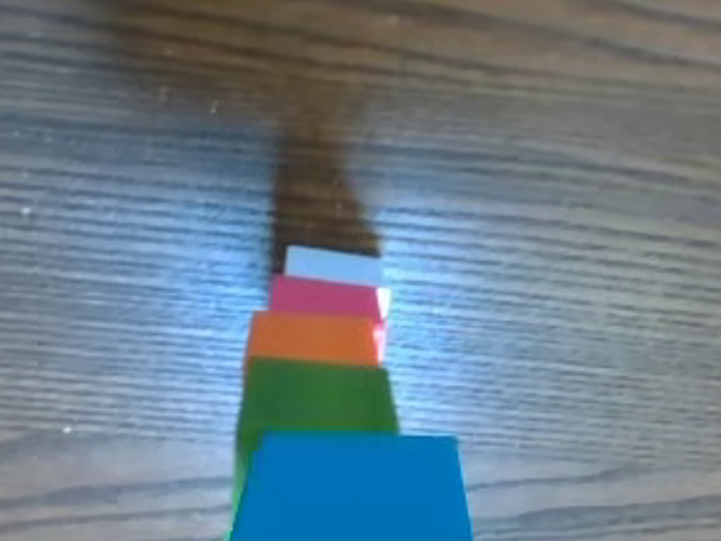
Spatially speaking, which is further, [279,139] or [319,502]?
[279,139]

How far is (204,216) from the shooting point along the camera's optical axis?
0.22m

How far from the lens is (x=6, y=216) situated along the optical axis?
217 millimetres

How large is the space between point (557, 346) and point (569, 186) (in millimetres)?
47

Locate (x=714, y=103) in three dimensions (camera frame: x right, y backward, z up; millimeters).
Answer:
(93, -220, 43)

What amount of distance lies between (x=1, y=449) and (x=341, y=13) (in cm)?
15.7

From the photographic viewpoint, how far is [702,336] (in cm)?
24.0

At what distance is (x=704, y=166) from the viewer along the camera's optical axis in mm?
225

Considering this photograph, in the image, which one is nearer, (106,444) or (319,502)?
(319,502)

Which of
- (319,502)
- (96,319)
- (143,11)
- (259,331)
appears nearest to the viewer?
(319,502)

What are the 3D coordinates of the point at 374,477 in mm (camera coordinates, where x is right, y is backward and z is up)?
(2, -94, -24)

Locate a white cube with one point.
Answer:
(334,266)

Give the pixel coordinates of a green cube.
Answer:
[314, 422]

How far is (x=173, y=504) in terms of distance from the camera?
9.68 inches

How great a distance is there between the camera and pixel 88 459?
240 millimetres

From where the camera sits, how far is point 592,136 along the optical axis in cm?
22.1

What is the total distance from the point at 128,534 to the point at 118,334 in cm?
6.8

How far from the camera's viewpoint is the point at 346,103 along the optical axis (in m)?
0.21

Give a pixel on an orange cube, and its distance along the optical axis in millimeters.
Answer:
(314, 339), 160 millimeters

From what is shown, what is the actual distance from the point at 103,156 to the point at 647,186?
14.4 centimetres
